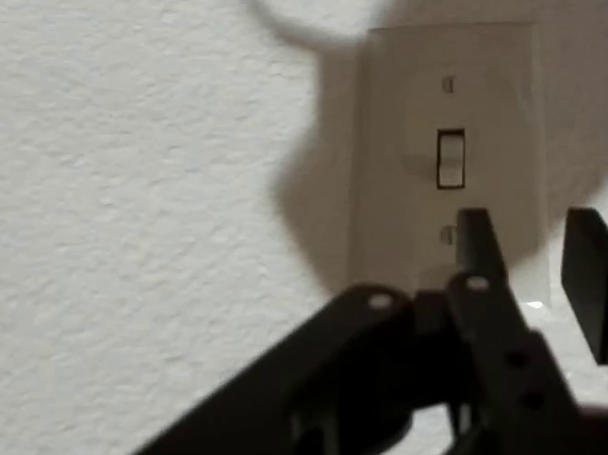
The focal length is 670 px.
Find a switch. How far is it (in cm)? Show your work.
Pixel: (452, 158)
Edges: (451, 129), (451, 189)
Size in the image = 189 - 129 = 60 px
Actual size: about 2.4 cm
Distance = focal length * actual size / size in the image = 670 * 2.4 / 60 = 26.8 cm
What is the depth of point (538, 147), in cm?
25.0
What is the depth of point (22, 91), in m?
0.290
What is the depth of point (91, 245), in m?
0.263
